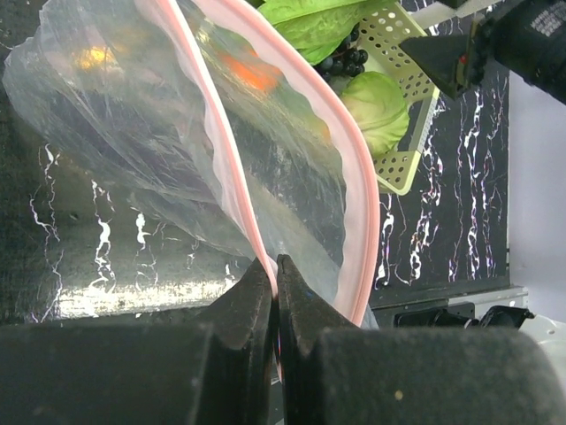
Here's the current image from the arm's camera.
i need the depth for the point at 435,34
Measure in inches. Tell me briefly. -> That's 24.8 inches.
i need the depth for the point at 478,101
Measure in inches. Tell me briefly. -> That's 27.4 inches.
i need the depth for the point at 561,349
Measure in inches. Tell me briefly. -> That's 17.3 inches.
i need the depth for the point at 374,310
Measure in inches. Tell me briefly. -> That's 21.8 inches.
i need the depth for the point at 217,372
Measure in inches. Tell me briefly. -> That's 1.7 inches.
i need the depth for the point at 11,226
Measure in inches. Tell me briefly. -> That's 12.6 inches.
Distance from the point at 374,310 to the point at 217,372 in inches? Tell me briefly. -> Somewhere around 21.4 inches.
